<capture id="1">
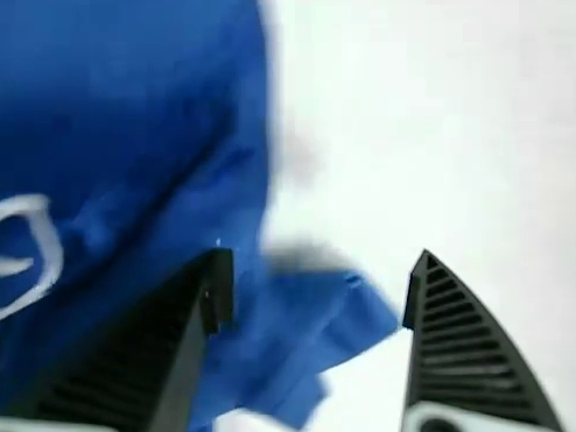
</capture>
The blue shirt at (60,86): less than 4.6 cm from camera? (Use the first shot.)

nope

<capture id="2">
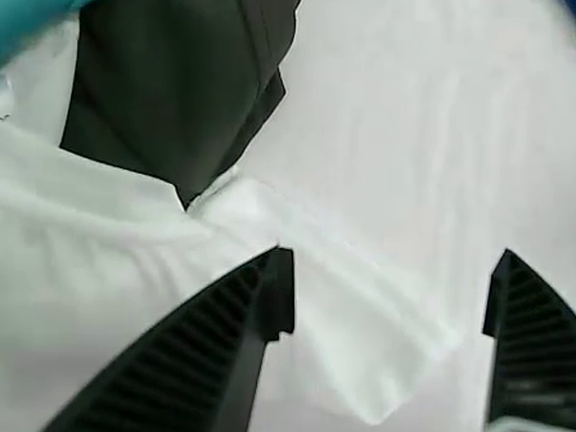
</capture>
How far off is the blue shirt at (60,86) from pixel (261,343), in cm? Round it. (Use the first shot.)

About 8 cm, straight-line.

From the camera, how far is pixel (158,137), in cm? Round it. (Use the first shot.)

Looks like 12 cm.

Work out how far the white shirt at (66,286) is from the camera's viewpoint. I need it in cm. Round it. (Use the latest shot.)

The camera is 22 cm from the white shirt at (66,286).

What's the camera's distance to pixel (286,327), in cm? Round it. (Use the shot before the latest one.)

I'd say 14 cm.

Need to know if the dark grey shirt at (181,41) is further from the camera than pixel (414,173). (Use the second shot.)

nope

